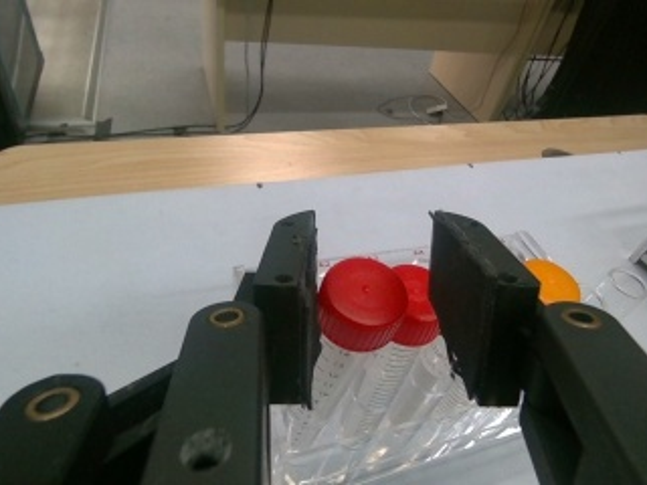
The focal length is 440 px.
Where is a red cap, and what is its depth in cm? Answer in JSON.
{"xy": [362, 294], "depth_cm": 10.1}
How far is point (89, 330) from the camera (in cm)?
23.4
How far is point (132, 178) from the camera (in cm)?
35.5
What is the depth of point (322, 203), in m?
0.338
